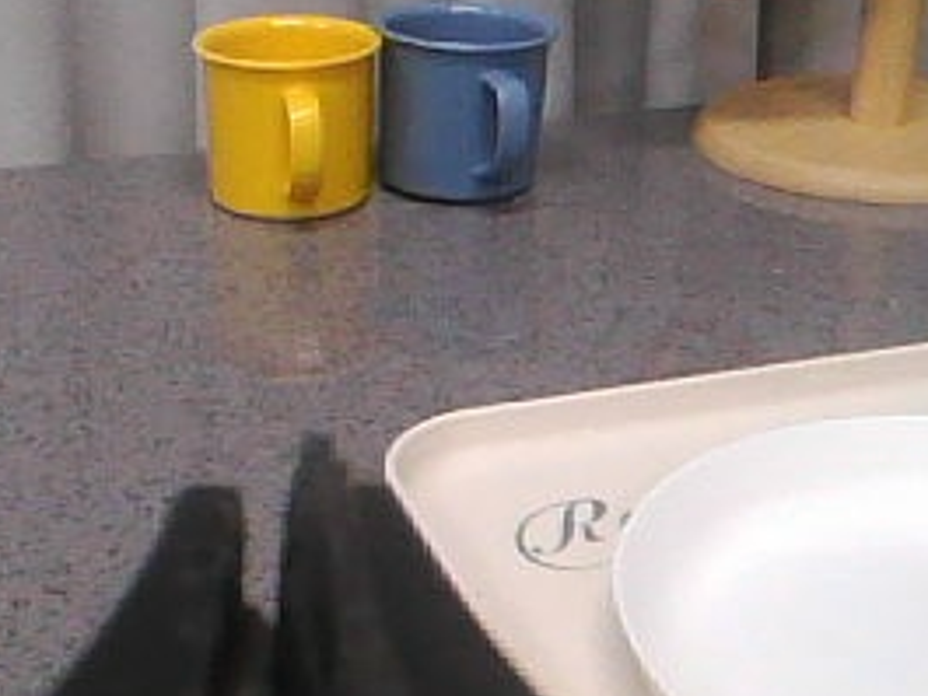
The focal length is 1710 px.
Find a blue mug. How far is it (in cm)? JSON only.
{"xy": [467, 64], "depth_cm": 68.5}
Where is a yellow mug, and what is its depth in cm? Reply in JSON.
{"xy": [285, 75], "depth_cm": 66.5}
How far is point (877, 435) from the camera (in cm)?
47.2
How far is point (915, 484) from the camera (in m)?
0.465
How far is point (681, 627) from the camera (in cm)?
40.8
